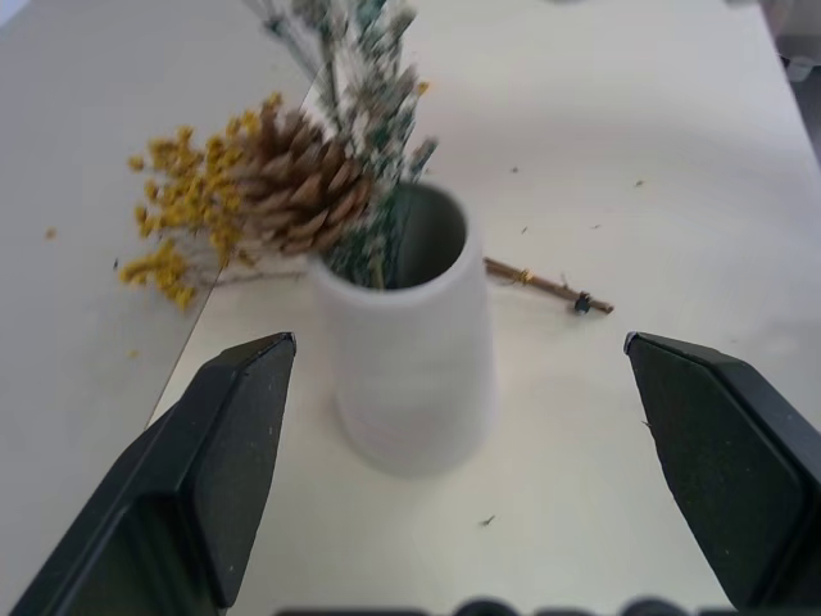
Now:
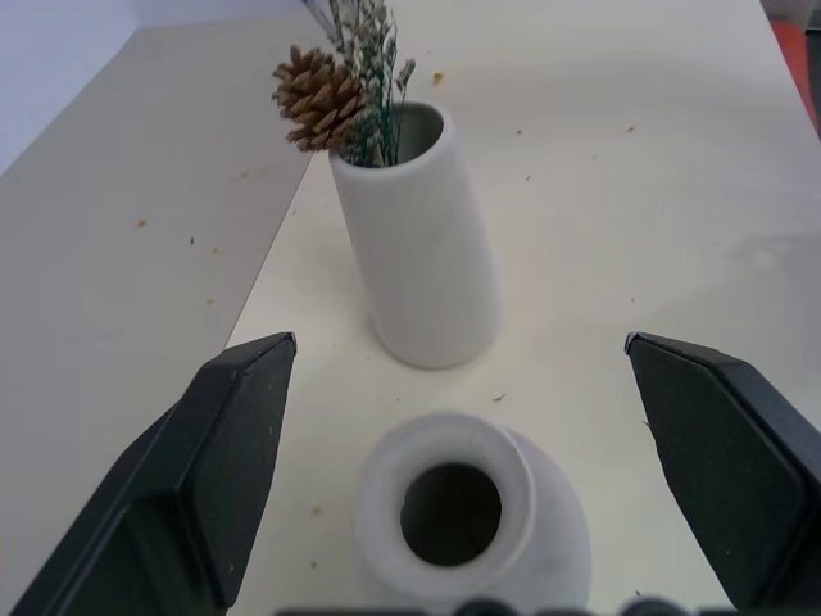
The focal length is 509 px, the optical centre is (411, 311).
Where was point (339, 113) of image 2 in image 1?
[330, 216]
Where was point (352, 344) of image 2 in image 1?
[311, 430]
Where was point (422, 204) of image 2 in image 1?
[430, 332]
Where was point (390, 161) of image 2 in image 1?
[390, 265]
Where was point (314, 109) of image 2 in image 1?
[295, 209]
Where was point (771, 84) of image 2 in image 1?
[783, 148]
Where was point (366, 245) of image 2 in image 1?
[347, 364]
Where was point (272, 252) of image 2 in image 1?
[218, 294]
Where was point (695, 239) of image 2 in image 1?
[708, 330]
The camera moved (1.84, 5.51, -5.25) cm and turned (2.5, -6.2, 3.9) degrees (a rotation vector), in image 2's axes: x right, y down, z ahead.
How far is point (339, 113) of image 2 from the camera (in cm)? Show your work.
Match in image 1: (330, 216)
Lens distortion: small
With the camera's turn undone = (330, 216) rotated by (-2.5, 6.2, -3.9) degrees = (381, 244)
Parallax in y = 244 - 113 = 131 px
Pixels from centre = 244 - 311 = -67 px
Depth = (focal length * move down - pixels from centre * move ahead) / parallax = (509 * 5.51 - (-67) * (-5.25)) / 131 = (2804.59 - 351.75) / 131 = 2452.84 / 131 = 18.7 cm
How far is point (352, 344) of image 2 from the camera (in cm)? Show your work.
Match in image 1: (311, 430)
Lens distortion: small
With the camera's turn undone = (311, 430) rotated by (-2.5, 6.2, -3.9) degrees = (375, 456)
Parallax in y = 456 - 344 = 112 px
Pixels from centre = 456 - 311 = 145 px
Depth = (focal length * move down - pixels from centre * move ahead) / parallax = (509 * 5.51 - 145 * (-5.25)) / 112 = (2804.59 - (-761.25)) / 112 = 3565.84 / 112 = 31.8 cm
